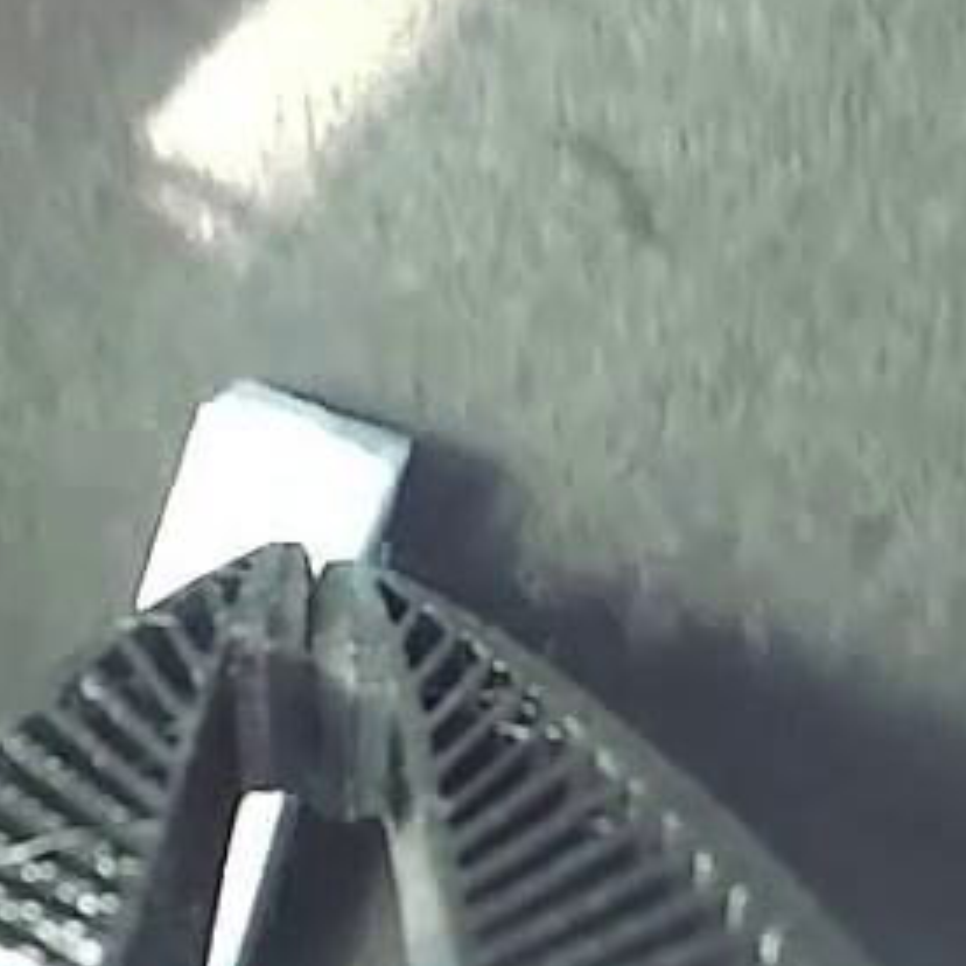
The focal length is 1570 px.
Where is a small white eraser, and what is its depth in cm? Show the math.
Pixel: (285, 488)
Edge pixels: (173, 486), (369, 552)
Span in the image = √((369 - 173)² + (552 - 486)²) = 207 px
Actual span ≈ 2.0 cm
Depth = focal length · actual span / span in the image = 1570 · 2.0 / 207 = 15.2 cm
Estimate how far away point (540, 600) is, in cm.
14.3
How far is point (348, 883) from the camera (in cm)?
14.6
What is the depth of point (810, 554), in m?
0.137
